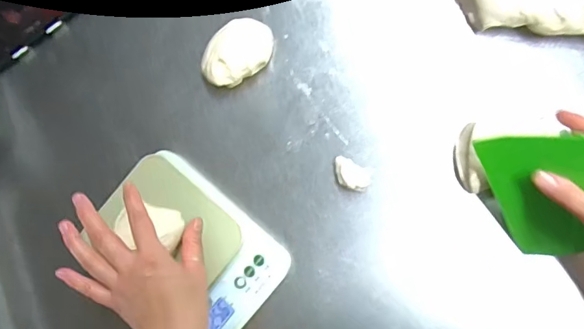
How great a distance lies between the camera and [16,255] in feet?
1.791

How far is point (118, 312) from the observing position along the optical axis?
1.283 feet

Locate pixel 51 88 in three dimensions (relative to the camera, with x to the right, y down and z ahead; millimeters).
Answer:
(-301, -96, 555)

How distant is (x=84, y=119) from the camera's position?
555 mm

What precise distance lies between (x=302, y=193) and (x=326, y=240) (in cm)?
5.5

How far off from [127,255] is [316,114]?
23.6 cm

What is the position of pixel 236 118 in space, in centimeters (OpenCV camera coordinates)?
(-6.2, -5.1, 49.5)

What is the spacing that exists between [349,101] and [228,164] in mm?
150

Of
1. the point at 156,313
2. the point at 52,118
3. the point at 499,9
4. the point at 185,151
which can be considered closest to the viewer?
the point at 156,313

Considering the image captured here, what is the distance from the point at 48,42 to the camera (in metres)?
0.537

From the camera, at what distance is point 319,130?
1.570ft

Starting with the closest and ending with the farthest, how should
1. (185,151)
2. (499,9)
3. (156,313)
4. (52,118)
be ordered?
1. (156,313)
2. (499,9)
3. (185,151)
4. (52,118)

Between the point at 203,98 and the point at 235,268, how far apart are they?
0.192 m

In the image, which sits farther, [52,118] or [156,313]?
[52,118]

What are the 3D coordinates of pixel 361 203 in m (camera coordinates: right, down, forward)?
(0.073, 0.040, 0.463)

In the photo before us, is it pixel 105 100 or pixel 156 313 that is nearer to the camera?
pixel 156 313

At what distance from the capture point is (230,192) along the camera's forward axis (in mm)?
488

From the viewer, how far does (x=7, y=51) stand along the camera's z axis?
1.714 feet

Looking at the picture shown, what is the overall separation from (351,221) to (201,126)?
0.198 meters

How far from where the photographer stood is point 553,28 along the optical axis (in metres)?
0.436

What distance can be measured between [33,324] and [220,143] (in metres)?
0.316

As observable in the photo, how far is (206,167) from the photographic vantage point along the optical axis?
0.495m

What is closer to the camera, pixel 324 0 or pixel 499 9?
pixel 499 9
